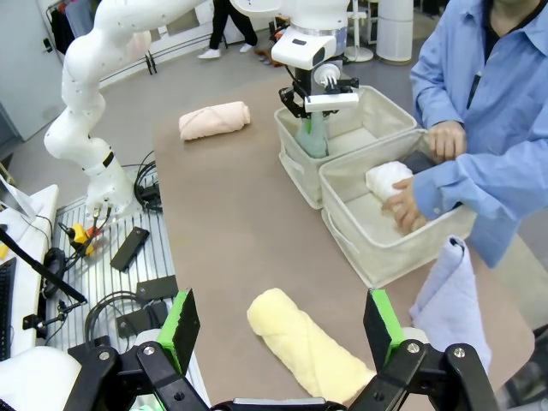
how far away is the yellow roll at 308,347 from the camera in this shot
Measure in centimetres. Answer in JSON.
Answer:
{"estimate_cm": 43.1}
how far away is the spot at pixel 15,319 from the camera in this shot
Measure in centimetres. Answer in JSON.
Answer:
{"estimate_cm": 67.2}
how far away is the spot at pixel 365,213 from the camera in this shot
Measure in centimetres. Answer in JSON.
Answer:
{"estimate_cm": 66.2}
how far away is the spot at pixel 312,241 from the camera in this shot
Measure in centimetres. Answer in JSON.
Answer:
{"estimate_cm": 64.3}
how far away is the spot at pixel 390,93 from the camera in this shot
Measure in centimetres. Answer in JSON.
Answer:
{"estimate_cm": 254.7}
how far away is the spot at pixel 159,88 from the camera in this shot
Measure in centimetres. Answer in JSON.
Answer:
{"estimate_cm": 313.2}
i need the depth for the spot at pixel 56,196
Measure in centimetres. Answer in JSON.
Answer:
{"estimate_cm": 102.6}
